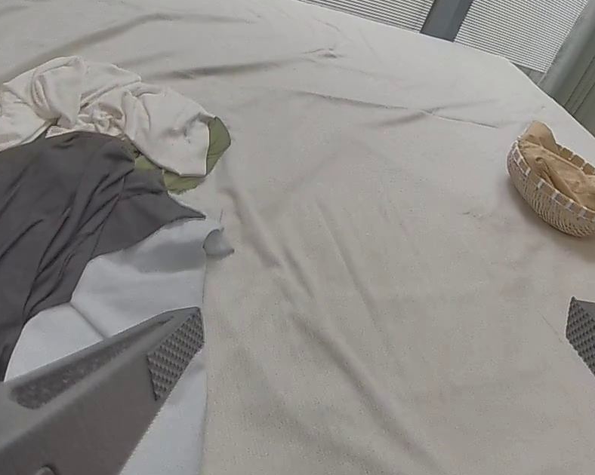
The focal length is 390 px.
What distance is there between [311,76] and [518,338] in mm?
624

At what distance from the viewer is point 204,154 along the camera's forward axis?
52.5 centimetres

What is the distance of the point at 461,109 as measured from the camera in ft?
2.958

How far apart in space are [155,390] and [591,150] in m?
1.343

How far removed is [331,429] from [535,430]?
0.756 feet

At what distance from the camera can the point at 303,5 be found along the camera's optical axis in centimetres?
112.8

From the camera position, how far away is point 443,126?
0.797 m

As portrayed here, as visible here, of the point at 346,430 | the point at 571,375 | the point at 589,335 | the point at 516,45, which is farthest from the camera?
the point at 516,45

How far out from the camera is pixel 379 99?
79.8cm

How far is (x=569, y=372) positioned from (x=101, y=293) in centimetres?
53.8

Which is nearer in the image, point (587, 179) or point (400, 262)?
point (400, 262)

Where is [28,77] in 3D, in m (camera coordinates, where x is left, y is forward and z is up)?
(0.355, 0.434, 0.176)

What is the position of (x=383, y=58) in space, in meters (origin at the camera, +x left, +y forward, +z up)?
(-0.236, 0.995, 0.496)

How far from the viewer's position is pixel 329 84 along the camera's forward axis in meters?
0.774

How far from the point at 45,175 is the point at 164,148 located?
15.8 cm

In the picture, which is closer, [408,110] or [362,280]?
[362,280]

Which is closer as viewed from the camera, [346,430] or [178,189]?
[346,430]

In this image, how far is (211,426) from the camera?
0.335 metres

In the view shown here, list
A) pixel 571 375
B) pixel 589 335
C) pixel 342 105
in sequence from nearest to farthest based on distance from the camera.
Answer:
pixel 589 335
pixel 571 375
pixel 342 105

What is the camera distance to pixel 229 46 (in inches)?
30.04

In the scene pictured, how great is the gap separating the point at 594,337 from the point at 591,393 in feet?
1.627

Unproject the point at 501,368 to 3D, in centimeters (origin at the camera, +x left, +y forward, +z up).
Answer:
(-23.2, 43.4, -16.8)

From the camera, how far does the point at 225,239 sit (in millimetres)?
460
